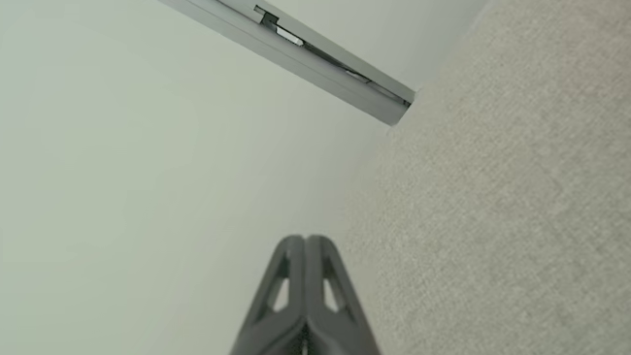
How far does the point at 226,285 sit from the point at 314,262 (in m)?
0.884

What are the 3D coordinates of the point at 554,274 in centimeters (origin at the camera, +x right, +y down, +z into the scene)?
(9.6, 3.9, 19.0)

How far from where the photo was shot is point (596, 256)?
17.8 cm

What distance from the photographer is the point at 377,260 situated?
0.323 metres

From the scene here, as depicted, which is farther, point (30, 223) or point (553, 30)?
point (30, 223)

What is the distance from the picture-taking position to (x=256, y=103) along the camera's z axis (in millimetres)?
728

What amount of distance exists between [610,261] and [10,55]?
2.540 ft

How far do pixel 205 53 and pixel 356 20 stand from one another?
0.214 metres

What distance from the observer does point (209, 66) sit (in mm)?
698

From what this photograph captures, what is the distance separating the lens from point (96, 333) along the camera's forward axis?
1.017 meters

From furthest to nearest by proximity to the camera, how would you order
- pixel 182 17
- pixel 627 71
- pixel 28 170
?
pixel 28 170
pixel 182 17
pixel 627 71

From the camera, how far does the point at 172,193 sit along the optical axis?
0.815m

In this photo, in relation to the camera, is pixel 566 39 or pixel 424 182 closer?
pixel 566 39

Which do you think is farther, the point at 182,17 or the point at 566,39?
the point at 182,17

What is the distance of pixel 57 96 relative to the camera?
2.363 ft

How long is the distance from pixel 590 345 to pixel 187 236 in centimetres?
77.8

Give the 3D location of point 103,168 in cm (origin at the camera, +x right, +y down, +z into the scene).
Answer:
(-35.1, -1.5, 78.9)

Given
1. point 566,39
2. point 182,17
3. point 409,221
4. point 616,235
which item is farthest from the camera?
point 182,17

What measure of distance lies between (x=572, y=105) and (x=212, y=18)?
21.20 inches

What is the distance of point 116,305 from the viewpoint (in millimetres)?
967

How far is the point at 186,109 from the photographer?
0.733 m

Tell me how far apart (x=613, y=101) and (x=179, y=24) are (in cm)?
58.2

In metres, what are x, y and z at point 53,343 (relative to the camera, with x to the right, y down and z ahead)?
(-0.593, 0.375, 1.036)
